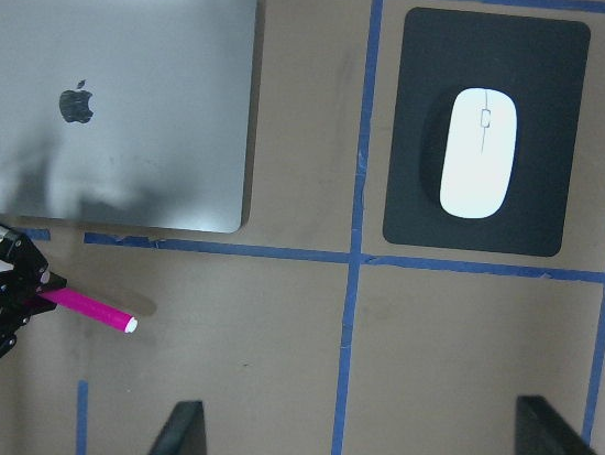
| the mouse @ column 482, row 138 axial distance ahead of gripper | 290 millimeters. |
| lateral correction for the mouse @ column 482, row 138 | Right. |
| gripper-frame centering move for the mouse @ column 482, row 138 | Right by 127 millimeters and up by 101 millimeters. |
